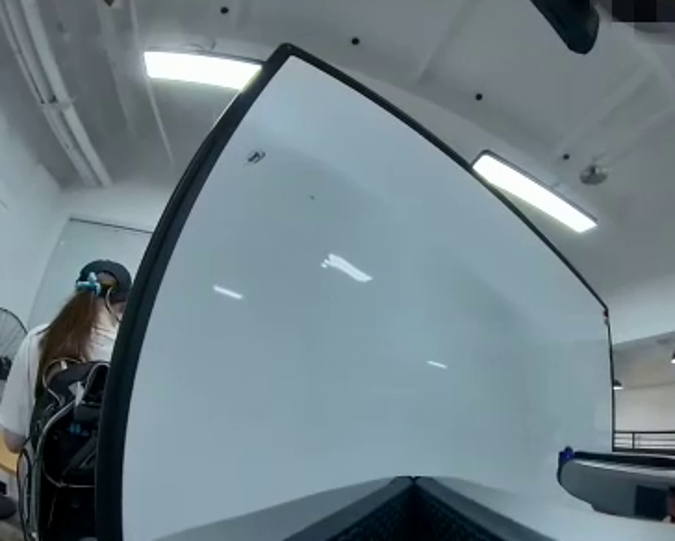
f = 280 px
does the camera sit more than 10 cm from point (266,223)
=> Yep
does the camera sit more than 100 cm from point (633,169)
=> Yep
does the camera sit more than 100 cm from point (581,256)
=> Yep
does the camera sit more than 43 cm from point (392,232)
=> Nope
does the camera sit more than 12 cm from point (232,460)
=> Yep
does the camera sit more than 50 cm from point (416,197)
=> Nope
